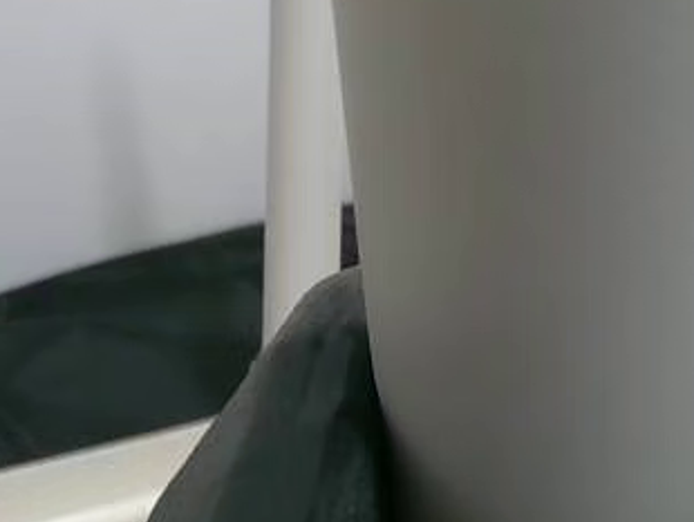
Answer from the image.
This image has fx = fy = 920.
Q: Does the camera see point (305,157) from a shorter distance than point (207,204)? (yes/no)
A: yes
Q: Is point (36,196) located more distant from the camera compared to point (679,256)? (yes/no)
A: yes
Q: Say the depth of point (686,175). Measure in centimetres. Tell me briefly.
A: I'd say 5.3 cm.
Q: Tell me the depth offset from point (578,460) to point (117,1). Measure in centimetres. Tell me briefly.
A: Point (117,1) sits 51.4 cm further back.
